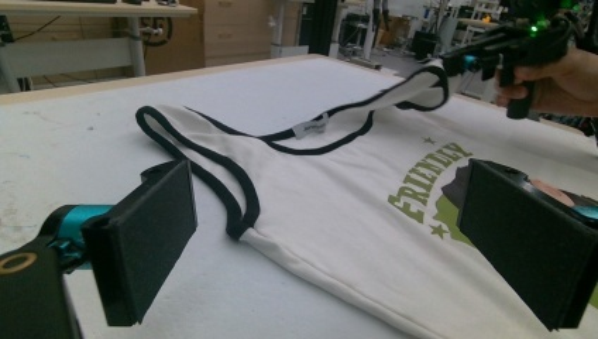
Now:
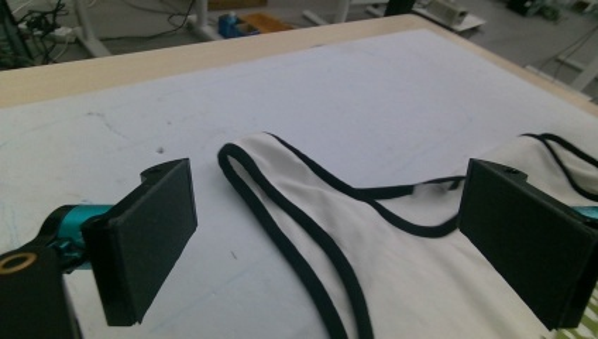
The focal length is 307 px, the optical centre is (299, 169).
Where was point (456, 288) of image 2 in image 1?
[326, 176]
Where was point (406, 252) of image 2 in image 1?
[290, 162]
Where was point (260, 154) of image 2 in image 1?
[171, 115]
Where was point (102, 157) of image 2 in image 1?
[38, 134]
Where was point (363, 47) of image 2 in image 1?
[267, 69]
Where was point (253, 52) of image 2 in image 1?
[172, 76]
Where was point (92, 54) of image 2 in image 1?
hidden
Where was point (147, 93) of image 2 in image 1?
[79, 101]
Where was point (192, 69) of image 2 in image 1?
[119, 87]
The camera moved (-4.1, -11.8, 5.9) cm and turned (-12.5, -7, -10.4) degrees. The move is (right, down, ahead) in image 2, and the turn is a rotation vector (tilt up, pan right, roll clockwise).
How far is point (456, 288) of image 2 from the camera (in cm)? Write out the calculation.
In image 1: (326, 176)
Lens distortion: small
Corrected for the turn = (326, 176) rotated by (12.5, 7, 10.4) degrees = (370, 117)
Parallax in y = 117 - 288 = -171 px
Pixels from centre = 117 - 169 = -52 px
Depth = (focal length * move down - pixels from centre * move ahead) / parallax = (307 * (-11.8) - (-52) * 5.9) / (-171) = (-3622.6 - (-306.8)) / (-171) = -3315.8 / (-171) = 19.4 cm
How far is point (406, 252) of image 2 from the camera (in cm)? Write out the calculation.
In image 1: (290, 162)
Lens distortion: small
Corrected for the turn = (290, 162) rotated by (12.5, 7, 10.4) degrees = (336, 96)
Parallax in y = 96 - 252 = -156 px
Pixels from centre = 96 - 169 = -73 px
Depth = (focal length * move down - pixels from centre * move ahead) / parallax = (307 * (-11.8) - (-73) * 5.9) / (-156) = (-3622.6 - (-430.7)) / (-156) = -3191.9 / (-156) = 20.5 cm
